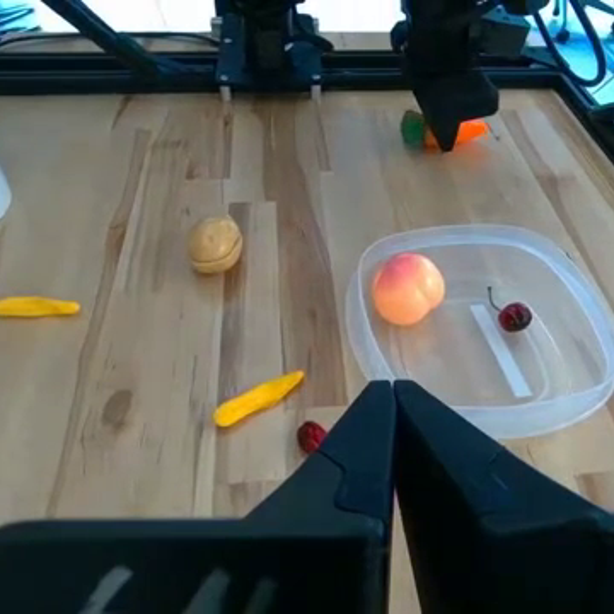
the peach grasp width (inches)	2
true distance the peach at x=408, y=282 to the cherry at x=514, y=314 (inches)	3
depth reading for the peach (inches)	16
